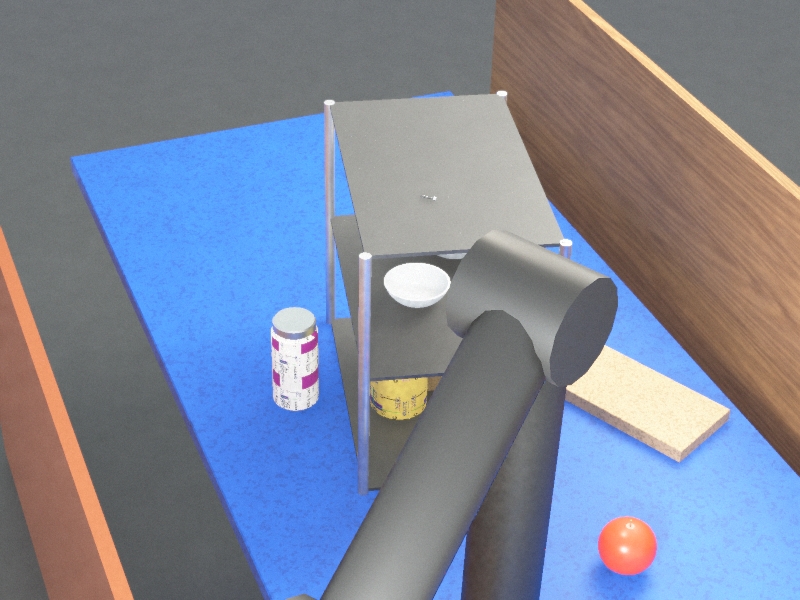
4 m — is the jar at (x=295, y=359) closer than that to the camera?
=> yes
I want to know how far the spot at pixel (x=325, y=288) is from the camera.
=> about 2.45 m
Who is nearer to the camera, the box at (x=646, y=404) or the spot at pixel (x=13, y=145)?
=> the box at (x=646, y=404)
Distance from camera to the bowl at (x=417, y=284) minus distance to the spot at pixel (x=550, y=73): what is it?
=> about -0.67 m
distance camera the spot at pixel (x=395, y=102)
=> about 2.16 m
